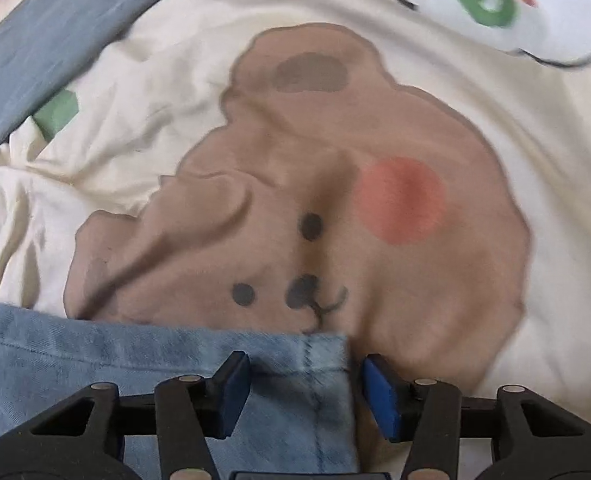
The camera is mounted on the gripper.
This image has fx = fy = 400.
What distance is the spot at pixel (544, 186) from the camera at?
12.6 cm.
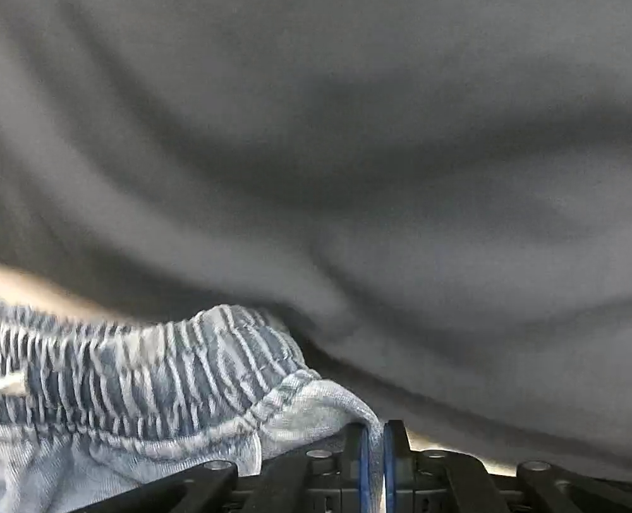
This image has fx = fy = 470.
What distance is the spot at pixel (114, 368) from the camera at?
15.2 cm.
